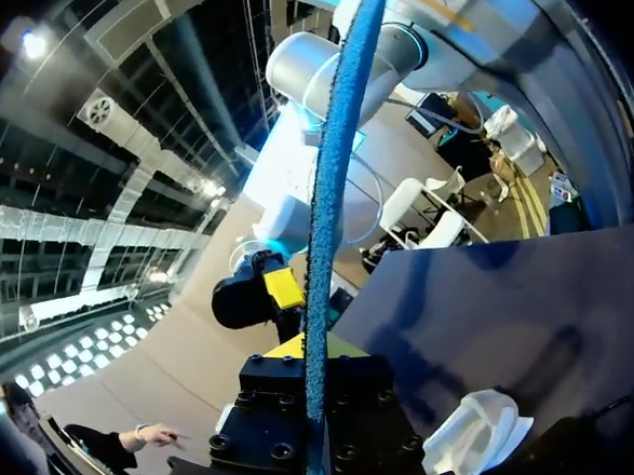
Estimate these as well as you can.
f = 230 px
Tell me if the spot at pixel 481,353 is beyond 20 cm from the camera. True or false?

true

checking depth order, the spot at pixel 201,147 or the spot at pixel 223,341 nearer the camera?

Pretty sure it's the spot at pixel 223,341.

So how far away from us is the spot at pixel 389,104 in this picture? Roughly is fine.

I'd say 217 cm.

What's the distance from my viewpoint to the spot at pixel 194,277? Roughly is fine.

Looks like 235 cm.

